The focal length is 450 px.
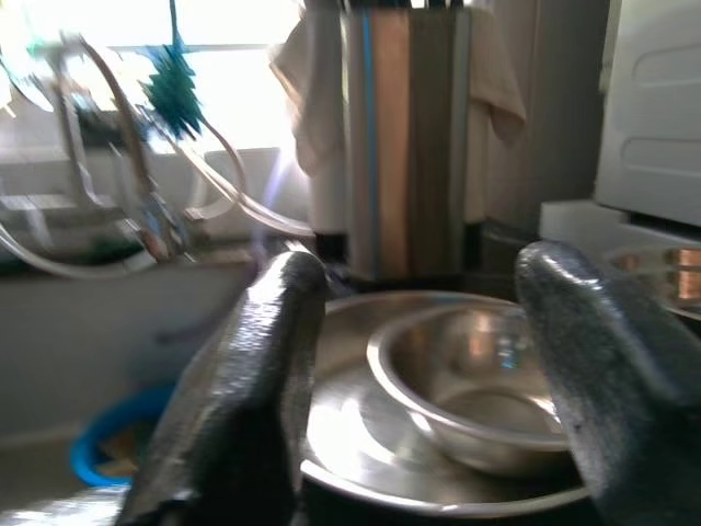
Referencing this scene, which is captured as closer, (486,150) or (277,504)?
(277,504)

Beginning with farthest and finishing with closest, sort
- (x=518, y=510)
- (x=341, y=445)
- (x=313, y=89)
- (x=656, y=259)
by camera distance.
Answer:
(x=313, y=89), (x=656, y=259), (x=341, y=445), (x=518, y=510)

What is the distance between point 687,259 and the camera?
0.966 ft

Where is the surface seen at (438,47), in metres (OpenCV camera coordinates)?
(0.074, -0.172, 0.356)

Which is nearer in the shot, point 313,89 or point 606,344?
point 606,344

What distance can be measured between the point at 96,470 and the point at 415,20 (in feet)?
1.829

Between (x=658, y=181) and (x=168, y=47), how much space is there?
0.494 m

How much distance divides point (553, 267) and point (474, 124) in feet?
1.393

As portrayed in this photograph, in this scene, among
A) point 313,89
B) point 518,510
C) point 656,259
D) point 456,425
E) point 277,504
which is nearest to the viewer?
point 277,504

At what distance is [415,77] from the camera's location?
360mm

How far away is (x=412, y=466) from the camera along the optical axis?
0.625 feet

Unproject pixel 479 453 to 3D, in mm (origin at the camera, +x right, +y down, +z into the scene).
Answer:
(51, 76, 168)

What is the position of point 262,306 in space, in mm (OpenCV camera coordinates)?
(-14, 8, 69)

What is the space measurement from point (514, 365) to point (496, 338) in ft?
0.055

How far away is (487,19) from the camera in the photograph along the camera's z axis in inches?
16.93

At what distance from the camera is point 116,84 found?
394 millimetres

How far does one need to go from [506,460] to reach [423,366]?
2.75 inches

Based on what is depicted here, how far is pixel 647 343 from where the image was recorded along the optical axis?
5.9 centimetres

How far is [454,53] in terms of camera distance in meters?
0.360

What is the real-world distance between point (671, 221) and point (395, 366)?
39.2 centimetres

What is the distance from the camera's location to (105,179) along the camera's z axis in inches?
20.92

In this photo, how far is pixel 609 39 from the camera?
470 mm

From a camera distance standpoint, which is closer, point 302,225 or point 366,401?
point 366,401
